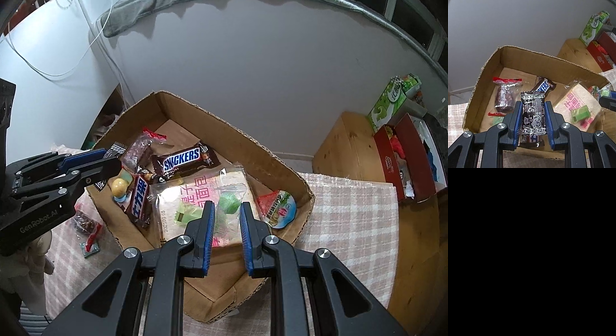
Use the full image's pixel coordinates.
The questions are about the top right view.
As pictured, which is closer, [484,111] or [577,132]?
[577,132]

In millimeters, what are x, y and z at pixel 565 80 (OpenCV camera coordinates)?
(76, -7, 249)

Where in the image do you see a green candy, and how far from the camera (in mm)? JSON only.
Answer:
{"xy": [580, 112], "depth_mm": 179}

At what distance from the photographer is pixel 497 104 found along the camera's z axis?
0.175m

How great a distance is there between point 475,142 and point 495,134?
16 mm

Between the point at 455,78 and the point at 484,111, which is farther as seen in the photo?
the point at 455,78

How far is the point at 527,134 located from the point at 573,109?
0.351ft

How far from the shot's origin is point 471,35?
1.521 feet

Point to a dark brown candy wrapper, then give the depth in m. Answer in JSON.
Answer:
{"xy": [533, 115], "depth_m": 0.118}

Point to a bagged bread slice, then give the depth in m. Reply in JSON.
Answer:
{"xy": [579, 103], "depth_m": 0.194}

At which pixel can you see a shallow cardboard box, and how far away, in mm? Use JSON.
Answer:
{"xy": [492, 63], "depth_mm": 191}

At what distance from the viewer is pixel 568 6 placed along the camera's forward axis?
0.507 metres

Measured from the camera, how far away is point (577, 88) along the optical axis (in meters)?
0.210

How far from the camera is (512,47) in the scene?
20.3 centimetres

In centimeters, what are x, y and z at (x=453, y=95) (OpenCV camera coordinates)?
(-69.1, 11.4, 81.6)

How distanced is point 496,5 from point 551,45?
0.498 meters

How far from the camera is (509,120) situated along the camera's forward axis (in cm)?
9.0

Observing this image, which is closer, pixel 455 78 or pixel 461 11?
pixel 461 11

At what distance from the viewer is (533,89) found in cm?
21.4

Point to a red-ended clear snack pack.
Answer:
(504, 94)

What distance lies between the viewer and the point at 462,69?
25.18 inches

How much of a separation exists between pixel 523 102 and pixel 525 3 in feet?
1.618
